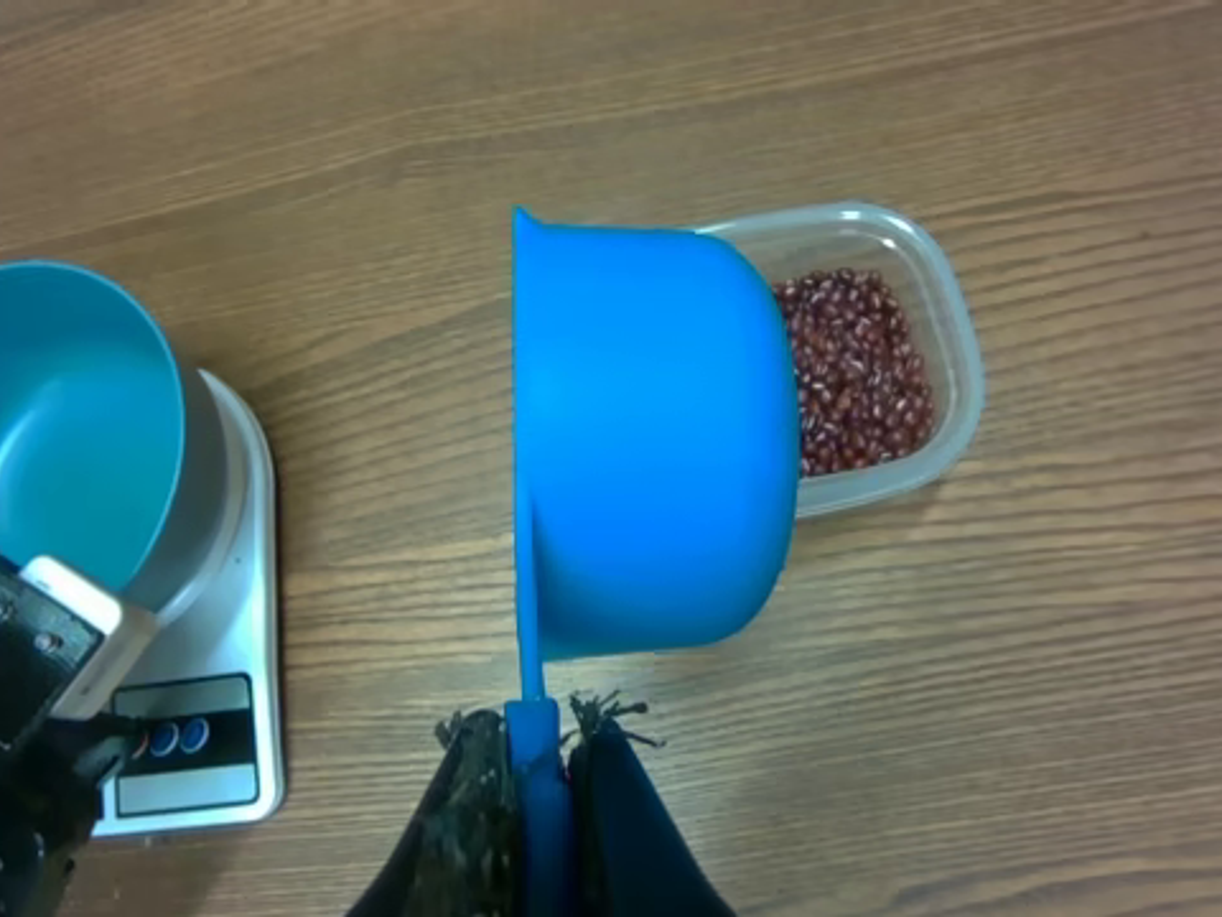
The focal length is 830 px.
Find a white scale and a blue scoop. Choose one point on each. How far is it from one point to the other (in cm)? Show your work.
White scale: pixel (202, 689), depth ≈ 36.3 cm
Blue scoop: pixel (655, 365), depth ≈ 10.1 cm
Offset in the image plane ≈ 20.6 cm
Depth offset = 36.3 − 10.1 = 26.2 cm
Straight-line distance = √(offset in the image plane² + depth offset²) = √(20.6² + 26.2²) = 33.3 cm
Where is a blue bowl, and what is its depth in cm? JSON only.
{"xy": [8, 436], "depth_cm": 38.5}
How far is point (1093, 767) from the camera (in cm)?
32.2
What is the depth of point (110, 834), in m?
0.36
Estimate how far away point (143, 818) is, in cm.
35.7
